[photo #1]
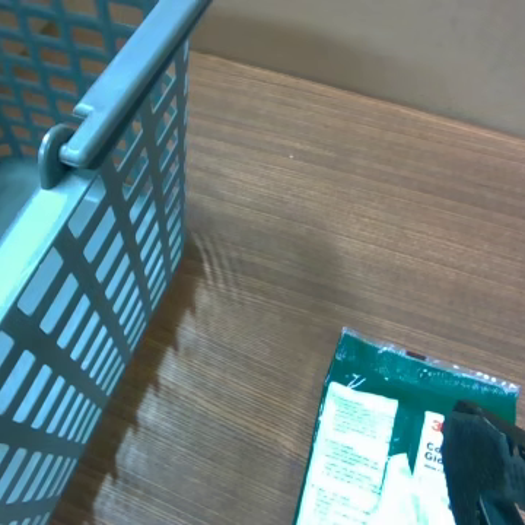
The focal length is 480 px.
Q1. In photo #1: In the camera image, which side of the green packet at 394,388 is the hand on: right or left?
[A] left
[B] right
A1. A

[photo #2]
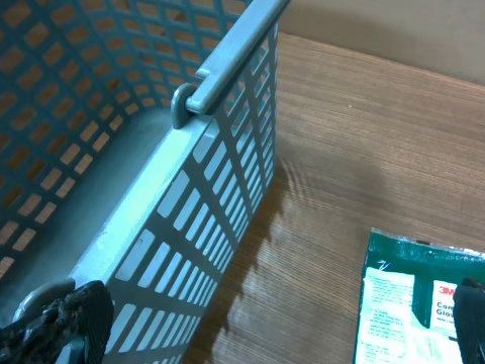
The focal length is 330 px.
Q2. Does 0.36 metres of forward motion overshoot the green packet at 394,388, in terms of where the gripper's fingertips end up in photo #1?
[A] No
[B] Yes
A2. B

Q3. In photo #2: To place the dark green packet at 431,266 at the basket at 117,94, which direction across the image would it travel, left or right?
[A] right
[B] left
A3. B

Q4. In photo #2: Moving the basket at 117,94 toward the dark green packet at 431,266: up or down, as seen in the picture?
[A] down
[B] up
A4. A

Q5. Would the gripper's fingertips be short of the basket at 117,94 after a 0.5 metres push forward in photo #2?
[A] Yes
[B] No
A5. B

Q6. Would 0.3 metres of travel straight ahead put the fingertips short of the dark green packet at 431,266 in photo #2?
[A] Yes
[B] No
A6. B

